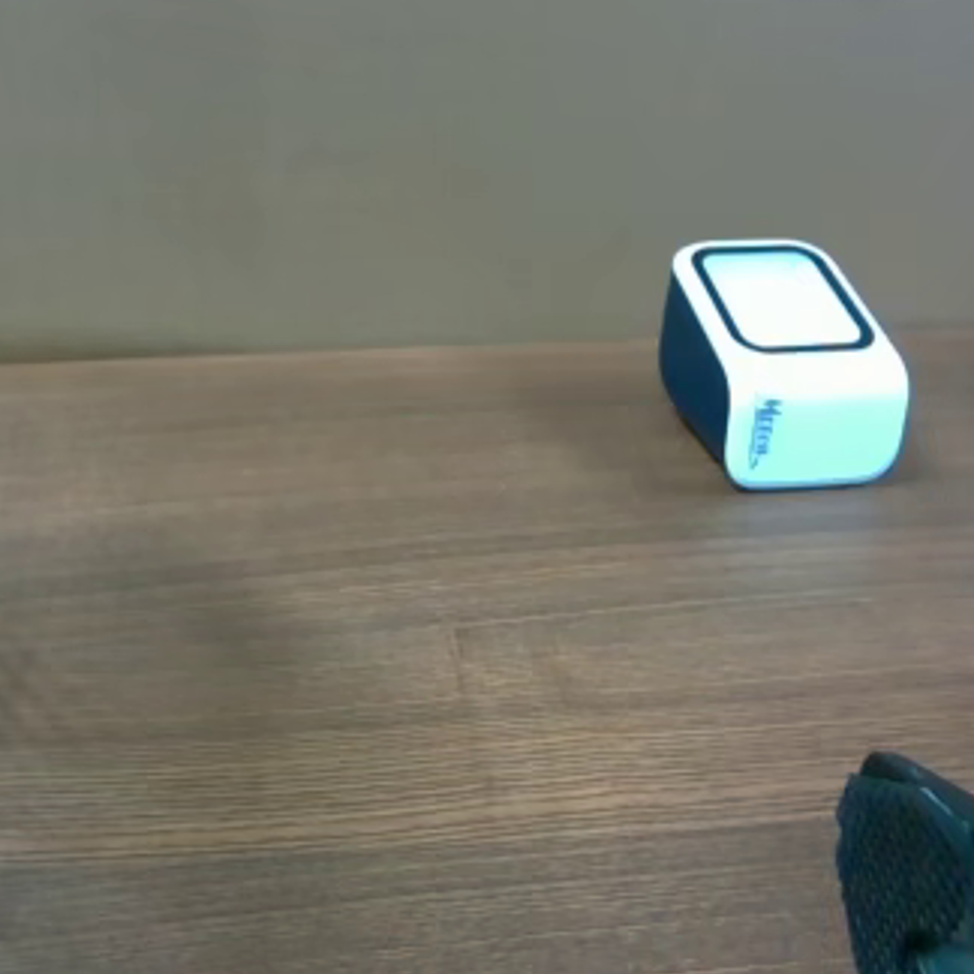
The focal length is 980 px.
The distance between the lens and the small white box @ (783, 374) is 45 centimetres.
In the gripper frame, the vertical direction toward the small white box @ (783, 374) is down.
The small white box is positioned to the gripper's right.
